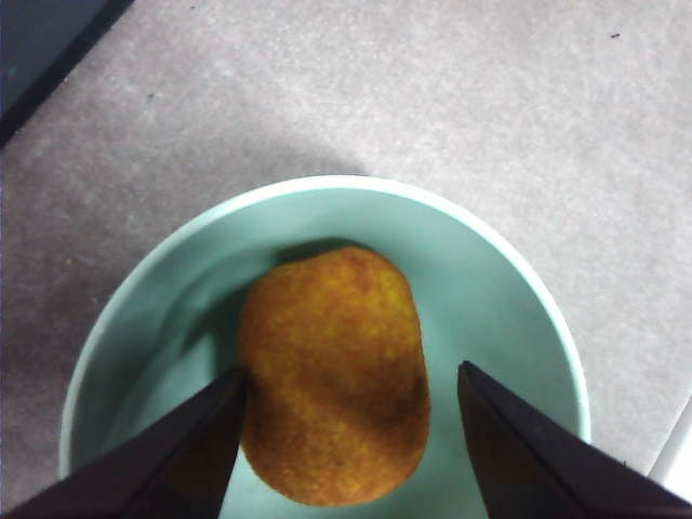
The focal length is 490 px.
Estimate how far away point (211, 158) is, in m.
0.17
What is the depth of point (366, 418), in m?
0.12
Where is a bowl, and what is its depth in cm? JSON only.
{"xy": [518, 314], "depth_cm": 13.2}
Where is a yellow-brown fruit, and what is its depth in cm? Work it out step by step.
Location: (332, 372)
Opposite edges: (249, 378), (426, 374)
Apparent size = √((426 − 249)² + (378 − 374)²) = 177 px
Physical size ≈ 4.6 cm
Distance from the camera = focal length × physical size ÷ apparent size = 490 × 4.6 ÷ 177 = 12.7 cm
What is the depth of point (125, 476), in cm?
7.6
